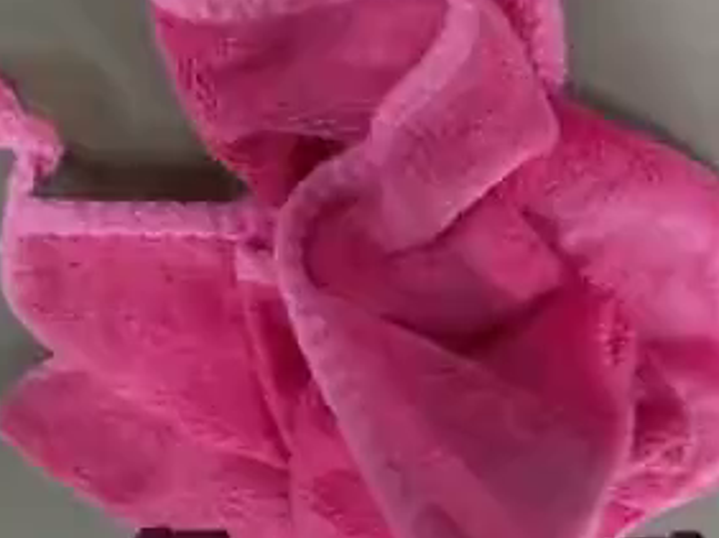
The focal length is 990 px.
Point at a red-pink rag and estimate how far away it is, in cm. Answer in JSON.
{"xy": [485, 330], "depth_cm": 17.4}
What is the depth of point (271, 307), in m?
0.180
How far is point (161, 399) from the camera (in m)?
0.189
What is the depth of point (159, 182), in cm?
18.3
